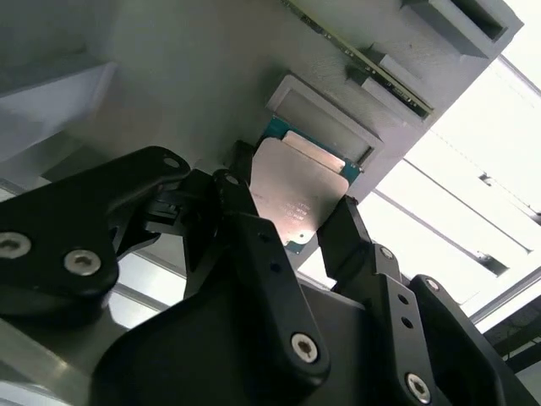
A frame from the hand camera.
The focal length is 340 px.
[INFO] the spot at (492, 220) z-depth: 199 millimeters.
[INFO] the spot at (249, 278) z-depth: 73 millimeters.
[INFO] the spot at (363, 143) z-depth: 158 millimeters.
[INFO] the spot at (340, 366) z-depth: 69 millimeters.
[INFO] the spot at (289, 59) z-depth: 150 millimeters.
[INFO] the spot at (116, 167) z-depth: 91 millimeters.
